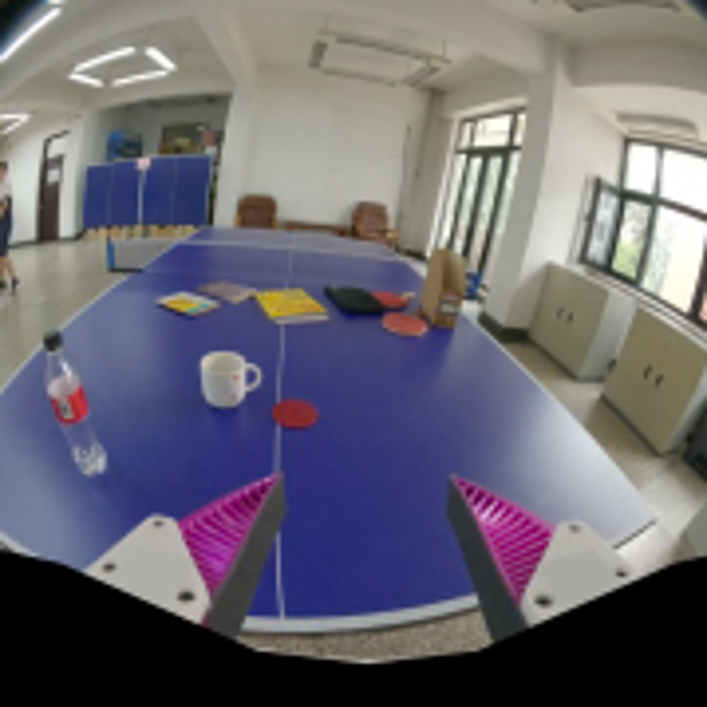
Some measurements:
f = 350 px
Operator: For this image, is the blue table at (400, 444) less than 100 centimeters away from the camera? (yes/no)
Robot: yes
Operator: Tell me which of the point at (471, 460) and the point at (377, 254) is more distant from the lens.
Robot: point at (377, 254)
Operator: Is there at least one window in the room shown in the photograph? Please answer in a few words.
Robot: Yes, there is.
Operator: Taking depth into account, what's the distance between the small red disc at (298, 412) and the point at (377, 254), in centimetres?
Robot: 186.2
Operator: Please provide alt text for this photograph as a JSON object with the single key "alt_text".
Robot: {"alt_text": "Wide-angle view past two gripper fingers toward a blue table tennis table holding assorted everyday objects in a bright indoor room."}
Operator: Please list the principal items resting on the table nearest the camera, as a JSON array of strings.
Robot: ["plastic bottle with a red label", "white mug", "red disc", "books or booklets", "black flat item", "red table tennis paddles", "brown paper bag or box"]
